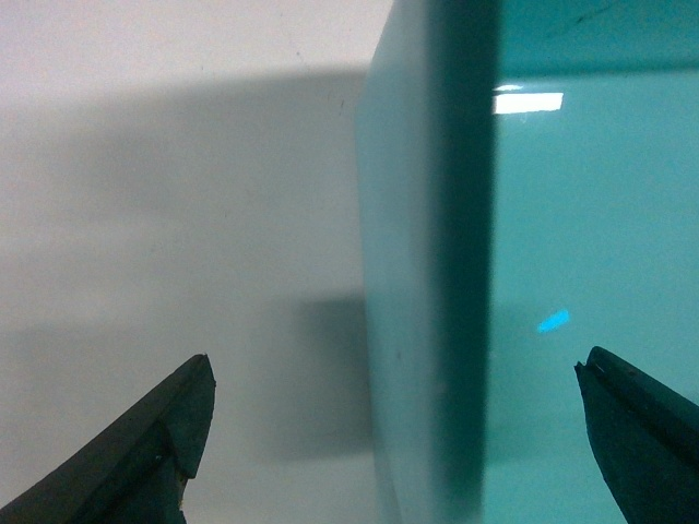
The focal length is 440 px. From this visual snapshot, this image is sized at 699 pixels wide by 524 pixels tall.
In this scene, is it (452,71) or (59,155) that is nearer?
(452,71)

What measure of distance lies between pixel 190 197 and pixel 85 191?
0.028 metres

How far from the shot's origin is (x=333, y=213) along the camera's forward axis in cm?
13.4

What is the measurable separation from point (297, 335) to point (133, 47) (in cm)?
9.3

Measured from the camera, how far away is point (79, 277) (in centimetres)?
12.8

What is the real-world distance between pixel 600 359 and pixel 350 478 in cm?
9.3

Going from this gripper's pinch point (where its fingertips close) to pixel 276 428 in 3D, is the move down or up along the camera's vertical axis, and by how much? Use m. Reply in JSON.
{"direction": "down", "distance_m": 0.027}

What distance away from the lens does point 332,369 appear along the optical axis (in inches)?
5.62

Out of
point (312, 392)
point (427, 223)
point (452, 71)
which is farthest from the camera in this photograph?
point (312, 392)

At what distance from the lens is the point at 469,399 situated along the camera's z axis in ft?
0.465

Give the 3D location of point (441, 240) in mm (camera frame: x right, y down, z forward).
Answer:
(23, -10, 123)

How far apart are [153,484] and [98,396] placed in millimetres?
74

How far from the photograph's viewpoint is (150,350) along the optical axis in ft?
0.441

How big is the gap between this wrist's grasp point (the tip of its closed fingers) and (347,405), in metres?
0.051

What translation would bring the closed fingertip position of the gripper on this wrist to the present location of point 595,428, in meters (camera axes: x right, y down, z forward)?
(0.042, 0.010, -0.006)

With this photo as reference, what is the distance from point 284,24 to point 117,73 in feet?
0.154

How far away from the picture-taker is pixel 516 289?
14.3 cm

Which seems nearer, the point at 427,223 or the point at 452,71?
the point at 452,71

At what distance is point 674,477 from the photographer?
7.3 centimetres

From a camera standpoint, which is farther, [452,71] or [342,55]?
[342,55]

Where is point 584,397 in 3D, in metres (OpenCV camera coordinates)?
(0.051, 0.028, 0.099)

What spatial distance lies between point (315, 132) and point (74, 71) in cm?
6.5

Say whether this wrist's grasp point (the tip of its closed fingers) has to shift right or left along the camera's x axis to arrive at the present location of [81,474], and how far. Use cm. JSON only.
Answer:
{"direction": "left", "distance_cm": 4.9}

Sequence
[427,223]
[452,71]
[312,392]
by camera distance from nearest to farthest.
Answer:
[452,71] < [427,223] < [312,392]

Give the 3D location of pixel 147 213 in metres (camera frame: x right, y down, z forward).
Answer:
(-0.060, -0.018, 0.127)

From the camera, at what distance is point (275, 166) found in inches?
5.06

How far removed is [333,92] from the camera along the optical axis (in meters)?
0.126
